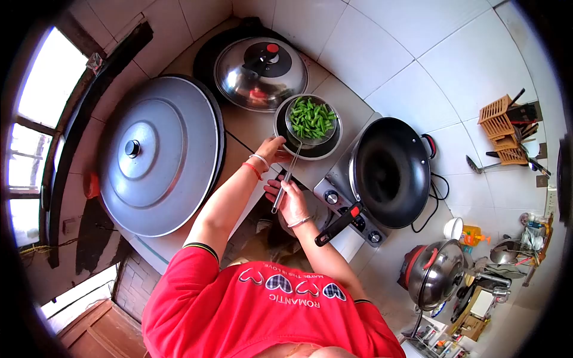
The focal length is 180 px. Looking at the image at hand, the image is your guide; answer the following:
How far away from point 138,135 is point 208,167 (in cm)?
26.0

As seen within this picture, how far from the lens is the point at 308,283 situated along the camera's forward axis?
0.993ft

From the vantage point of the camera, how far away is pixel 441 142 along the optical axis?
1.681ft

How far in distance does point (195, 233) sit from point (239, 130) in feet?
1.347

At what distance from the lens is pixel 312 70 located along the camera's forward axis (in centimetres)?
63.8

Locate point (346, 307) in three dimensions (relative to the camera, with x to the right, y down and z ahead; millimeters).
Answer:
(93, 219, 250)

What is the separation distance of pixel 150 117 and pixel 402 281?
117.9 cm

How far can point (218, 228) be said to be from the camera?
1.178ft

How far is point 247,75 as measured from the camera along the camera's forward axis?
0.522 m

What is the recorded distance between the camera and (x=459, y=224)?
723 mm

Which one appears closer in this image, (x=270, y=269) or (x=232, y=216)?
(x=270, y=269)

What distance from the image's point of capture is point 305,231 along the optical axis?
442 millimetres

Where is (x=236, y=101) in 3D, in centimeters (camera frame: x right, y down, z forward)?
(-19.0, -27.0, 57.3)

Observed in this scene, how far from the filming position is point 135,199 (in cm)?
41.3

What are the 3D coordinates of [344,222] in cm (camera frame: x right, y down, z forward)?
(12.7, 10.2, 42.6)

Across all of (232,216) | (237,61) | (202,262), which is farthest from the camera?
(237,61)

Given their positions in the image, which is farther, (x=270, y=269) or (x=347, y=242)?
(x=347, y=242)

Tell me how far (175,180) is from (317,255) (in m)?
0.434

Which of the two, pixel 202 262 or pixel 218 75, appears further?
pixel 218 75

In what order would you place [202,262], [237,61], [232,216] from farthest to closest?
[237,61], [232,216], [202,262]

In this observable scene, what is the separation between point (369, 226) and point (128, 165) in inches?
31.43

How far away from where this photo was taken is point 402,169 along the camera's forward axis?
58.2cm

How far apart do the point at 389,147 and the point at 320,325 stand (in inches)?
23.33
